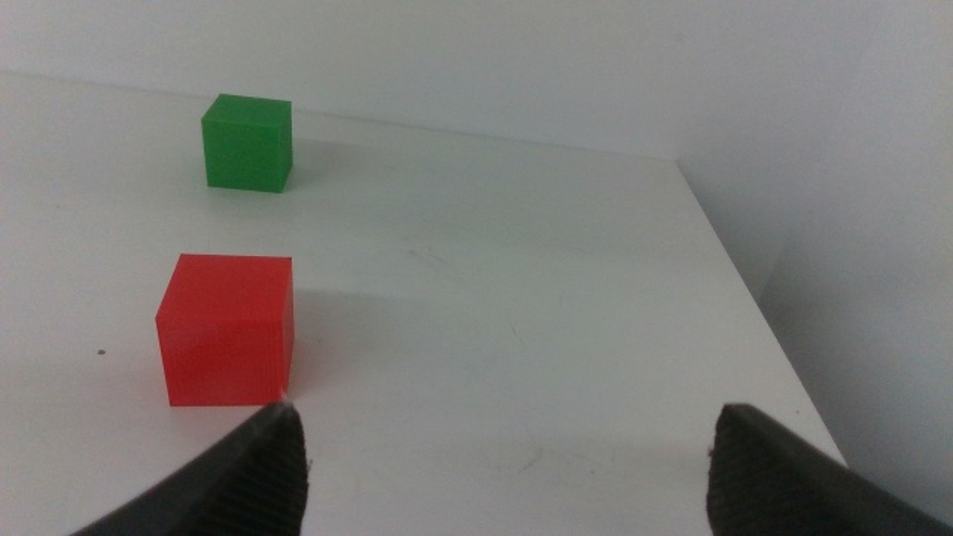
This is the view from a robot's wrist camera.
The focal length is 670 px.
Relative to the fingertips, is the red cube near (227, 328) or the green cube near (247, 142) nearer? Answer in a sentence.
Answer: The red cube is the closer one.
